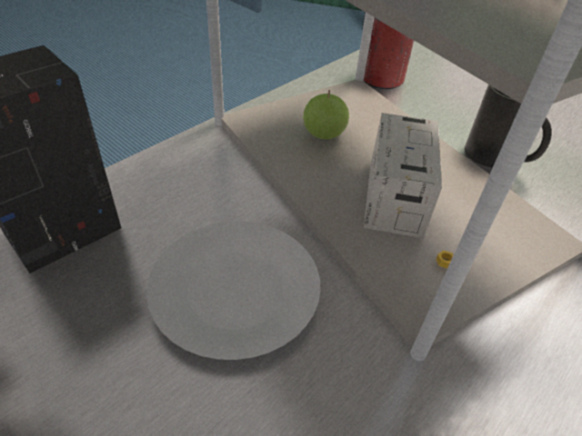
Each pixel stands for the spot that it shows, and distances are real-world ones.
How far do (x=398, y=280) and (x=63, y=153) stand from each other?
0.332 m

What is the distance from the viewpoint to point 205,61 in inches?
90.50

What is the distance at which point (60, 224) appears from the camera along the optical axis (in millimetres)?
453

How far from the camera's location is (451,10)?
1.015ft

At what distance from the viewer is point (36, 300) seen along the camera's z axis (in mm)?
440

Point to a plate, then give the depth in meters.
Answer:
(233,290), 0.455 meters

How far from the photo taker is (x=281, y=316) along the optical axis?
1.413 feet

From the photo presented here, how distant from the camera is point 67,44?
2.345m

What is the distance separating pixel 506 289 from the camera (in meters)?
0.463

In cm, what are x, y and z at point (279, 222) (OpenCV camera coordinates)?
(-1.3, 0.5, 53.0)

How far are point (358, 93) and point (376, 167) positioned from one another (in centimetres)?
28.8

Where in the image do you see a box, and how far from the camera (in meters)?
(404, 175), 0.464 meters

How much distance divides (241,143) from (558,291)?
0.404 m

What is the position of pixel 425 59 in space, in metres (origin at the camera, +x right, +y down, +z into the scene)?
(0.240, -0.284, 0.843)

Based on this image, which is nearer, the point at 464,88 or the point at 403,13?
the point at 403,13

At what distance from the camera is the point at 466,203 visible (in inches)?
21.70

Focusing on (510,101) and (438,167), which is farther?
(510,101)

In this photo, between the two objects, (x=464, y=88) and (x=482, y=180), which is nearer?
(x=482, y=180)

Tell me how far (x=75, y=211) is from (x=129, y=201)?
90 millimetres
